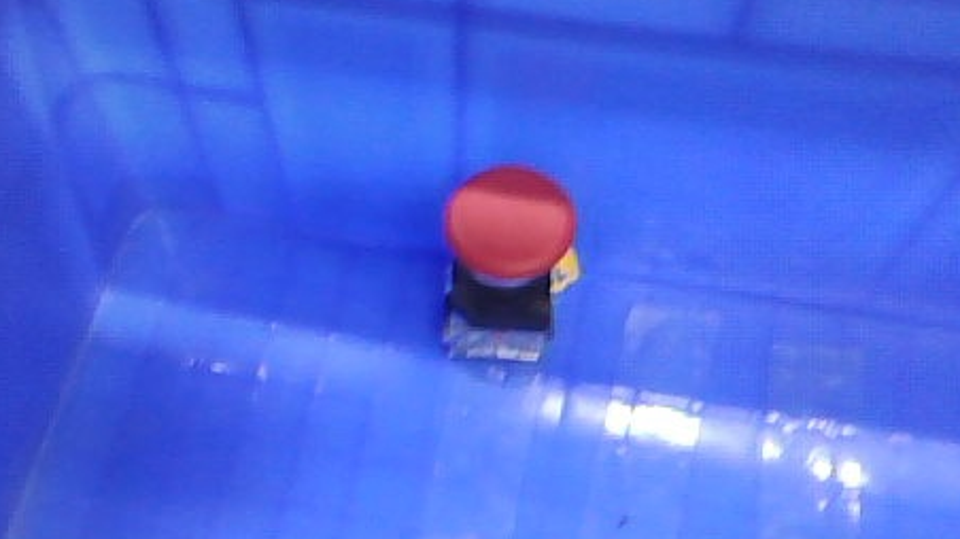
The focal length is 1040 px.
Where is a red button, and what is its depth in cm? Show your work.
Pixel: (512, 217)
Opposite edges: (447, 222), (574, 222)
Span in the image = 574 - 447 = 127 px
Actual span: about 3.6 cm
Depth = focal length * actual span / span in the image = 1040 * 3.6 / 127 = 29.5 cm
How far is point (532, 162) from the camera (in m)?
0.32
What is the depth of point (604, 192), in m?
0.32
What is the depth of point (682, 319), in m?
0.36
